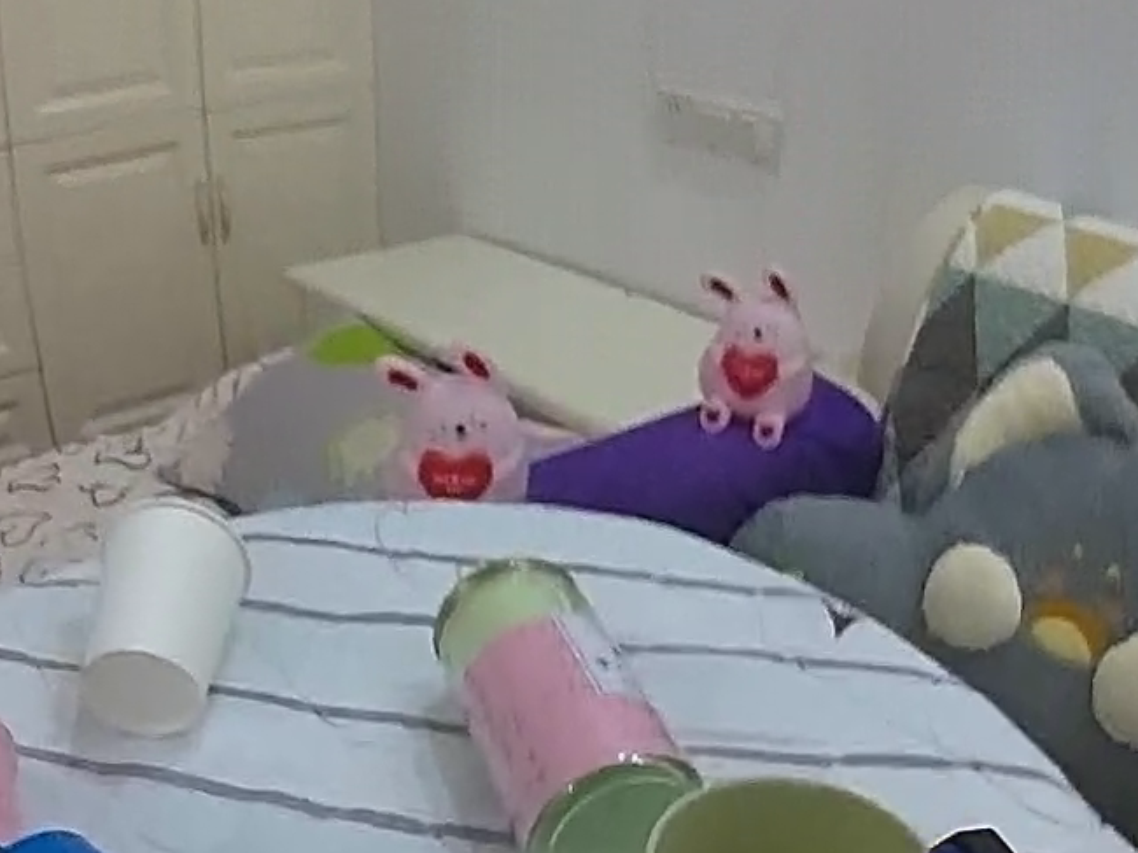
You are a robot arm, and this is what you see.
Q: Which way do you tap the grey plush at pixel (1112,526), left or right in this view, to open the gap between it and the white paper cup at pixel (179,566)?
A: right
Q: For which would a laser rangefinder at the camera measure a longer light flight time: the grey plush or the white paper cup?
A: the grey plush
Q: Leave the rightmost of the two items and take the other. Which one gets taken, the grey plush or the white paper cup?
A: the white paper cup
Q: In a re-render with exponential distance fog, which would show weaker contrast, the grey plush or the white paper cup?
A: the grey plush
